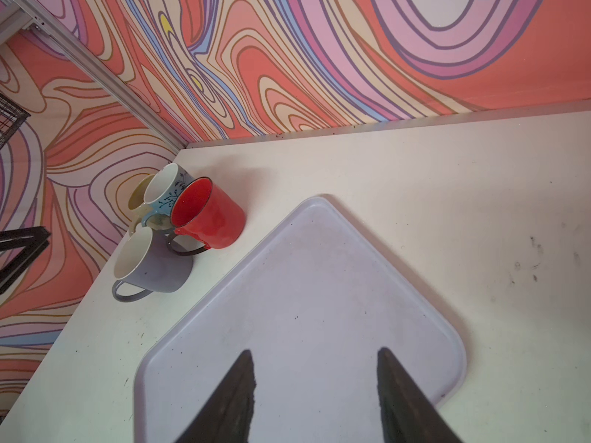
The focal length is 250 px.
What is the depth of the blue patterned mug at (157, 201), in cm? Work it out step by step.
Real span ≈ 11.6 cm
Edge pixels: (142, 225), (181, 167)
Span in pixels = √((181 - 142)² + (225 - 167)²) = 70 px
Depth = focal length · real span / span in pixels = 250 · 11.6 / 70 = 41.4 cm
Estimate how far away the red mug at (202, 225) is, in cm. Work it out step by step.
Real span ≈ 10.8 cm
Edge pixels: (176, 201), (225, 247)
Span in pixels = √((225 - 176)² + (247 - 201)²) = 67 px
Depth = focal length · real span / span in pixels = 250 · 10.8 / 67 = 40.3 cm
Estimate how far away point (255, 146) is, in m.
0.551
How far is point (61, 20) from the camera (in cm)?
53.9
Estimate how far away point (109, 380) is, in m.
0.411
